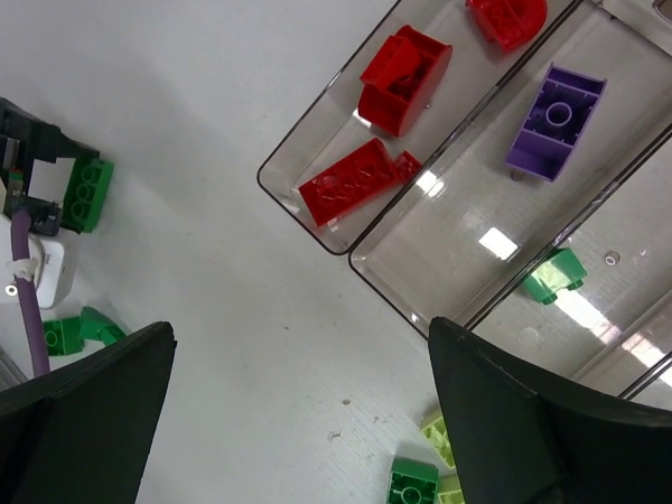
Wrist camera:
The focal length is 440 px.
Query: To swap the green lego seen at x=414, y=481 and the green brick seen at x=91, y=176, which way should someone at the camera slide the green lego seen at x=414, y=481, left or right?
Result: Left
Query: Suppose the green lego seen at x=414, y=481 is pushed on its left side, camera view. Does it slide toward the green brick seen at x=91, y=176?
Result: No
